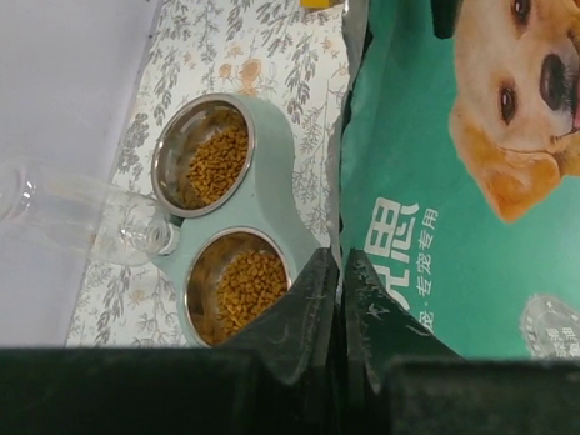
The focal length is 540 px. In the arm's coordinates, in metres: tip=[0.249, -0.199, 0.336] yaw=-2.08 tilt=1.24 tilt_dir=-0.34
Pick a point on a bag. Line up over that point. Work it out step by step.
Bag: at (495, 170)
Spot straight below the gripper: (529, 336)
Offset right in the image ≈ 0.034 m (measured parallel to the ground, though from here the point appears left of the landing spot)
Offset up in the image ≈ 0.039 m
Image right, in the arm's axes = (cos(yaw), sin(yaw)) = (cos(-2.08), sin(-2.08)) = (-0.487, -0.873)
Image up, in the arm's axes = (-sin(yaw), cos(yaw)) = (0.873, -0.487)
Move = offset right * image right + offset up * image up = 0.034 * (-0.487, -0.873) + 0.039 * (0.873, -0.487) = (0.017, -0.049) m
Goal = tip + move = (0.249, -0.199) + (0.017, -0.049) = (0.266, -0.248) m
Length of the move = sqrt(0.017^2 + (-0.049)^2) = 0.052 m
Already lined up (within 0.02 m)? 0.052 >= 0.02, so no
